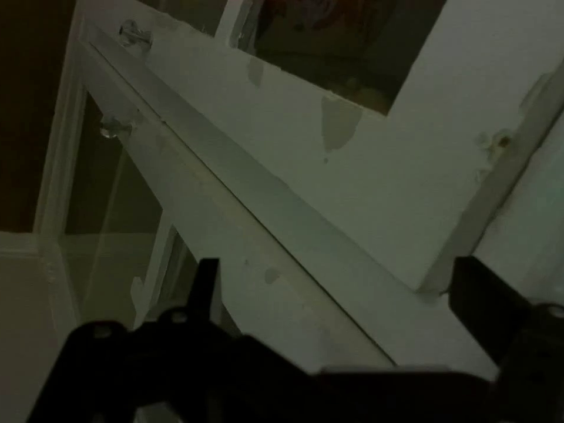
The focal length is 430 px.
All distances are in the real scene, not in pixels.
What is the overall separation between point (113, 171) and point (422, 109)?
2.043 feet

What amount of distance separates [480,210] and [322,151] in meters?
0.09

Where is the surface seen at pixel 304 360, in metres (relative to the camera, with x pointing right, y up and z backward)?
(0.013, -0.084, -0.244)

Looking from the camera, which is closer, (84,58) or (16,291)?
(84,58)

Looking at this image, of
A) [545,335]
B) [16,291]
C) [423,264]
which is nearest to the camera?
[545,335]

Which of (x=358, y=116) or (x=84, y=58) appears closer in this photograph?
(x=358, y=116)

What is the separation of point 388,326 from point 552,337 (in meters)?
0.13

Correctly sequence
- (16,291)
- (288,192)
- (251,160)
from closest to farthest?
(288,192)
(251,160)
(16,291)

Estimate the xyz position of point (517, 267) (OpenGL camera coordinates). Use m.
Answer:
(0.095, -0.023, -0.180)

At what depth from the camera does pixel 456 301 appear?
0.16m

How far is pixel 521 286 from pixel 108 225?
0.65 meters

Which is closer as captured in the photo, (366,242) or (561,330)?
(561,330)

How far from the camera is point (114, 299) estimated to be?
63.2cm

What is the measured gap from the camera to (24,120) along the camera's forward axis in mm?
927

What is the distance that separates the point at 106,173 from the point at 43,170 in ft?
1.22

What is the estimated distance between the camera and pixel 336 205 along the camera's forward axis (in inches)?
9.11

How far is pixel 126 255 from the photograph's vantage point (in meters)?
0.61

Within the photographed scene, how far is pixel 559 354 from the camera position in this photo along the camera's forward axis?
0.311 ft

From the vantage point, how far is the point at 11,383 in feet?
2.28

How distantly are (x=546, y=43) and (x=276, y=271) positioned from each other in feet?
0.58

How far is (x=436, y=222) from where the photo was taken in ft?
0.61

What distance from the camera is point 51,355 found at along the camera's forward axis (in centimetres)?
77.3

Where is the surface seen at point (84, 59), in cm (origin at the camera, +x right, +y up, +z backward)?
(-36.6, 28.2, -78.2)
